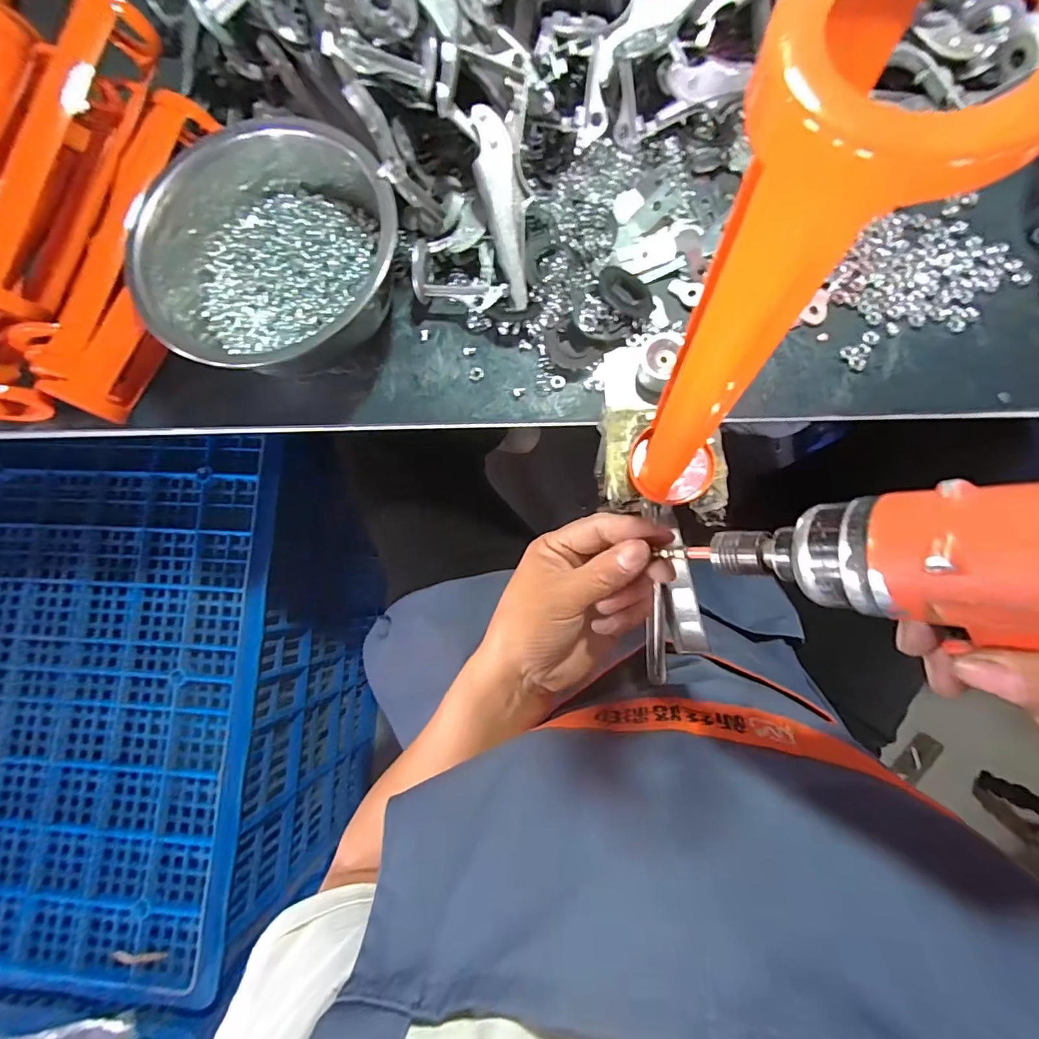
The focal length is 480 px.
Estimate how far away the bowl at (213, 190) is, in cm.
35.5
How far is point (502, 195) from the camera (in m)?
0.337
